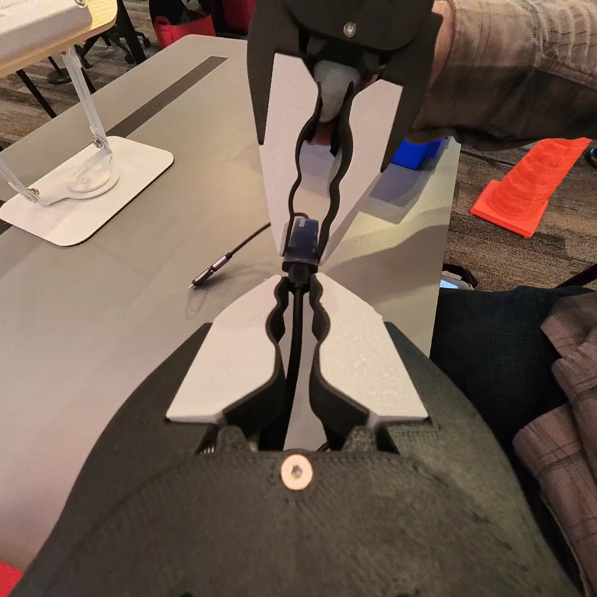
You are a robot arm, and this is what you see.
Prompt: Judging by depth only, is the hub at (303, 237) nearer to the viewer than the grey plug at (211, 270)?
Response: yes

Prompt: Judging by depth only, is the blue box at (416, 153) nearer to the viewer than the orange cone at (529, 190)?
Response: yes

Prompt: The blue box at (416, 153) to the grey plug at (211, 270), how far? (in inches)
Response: My estimate is 13.4 in.

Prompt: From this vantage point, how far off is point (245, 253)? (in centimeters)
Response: About 32.5 cm.

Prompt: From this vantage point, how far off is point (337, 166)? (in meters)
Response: The depth is 0.172 m.

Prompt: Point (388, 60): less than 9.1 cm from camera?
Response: no

